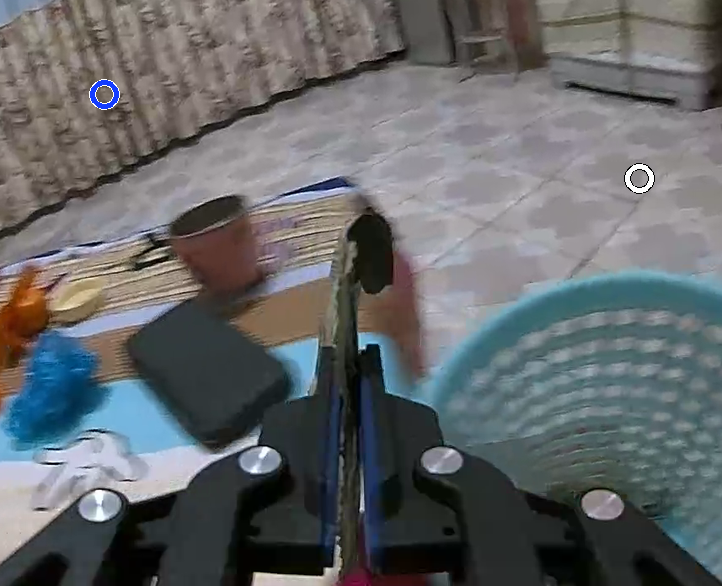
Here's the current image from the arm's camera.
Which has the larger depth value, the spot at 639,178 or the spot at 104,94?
The spot at 104,94.

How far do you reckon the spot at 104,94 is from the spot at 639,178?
2.27m.

